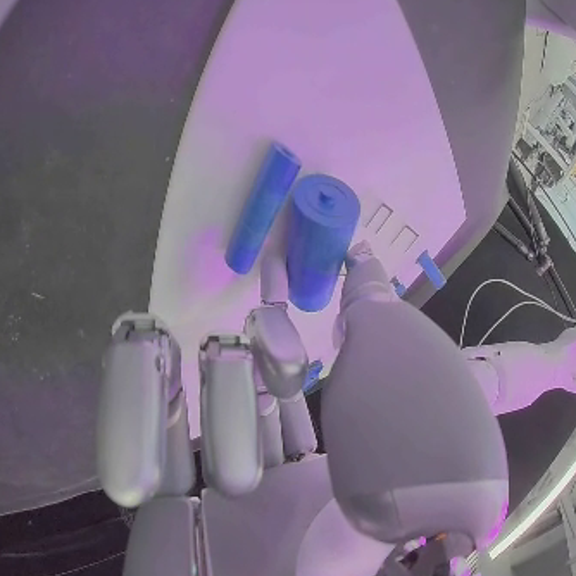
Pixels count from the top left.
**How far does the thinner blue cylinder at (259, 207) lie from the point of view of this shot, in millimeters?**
87 mm.

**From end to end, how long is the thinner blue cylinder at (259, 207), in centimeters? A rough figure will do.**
5 cm.

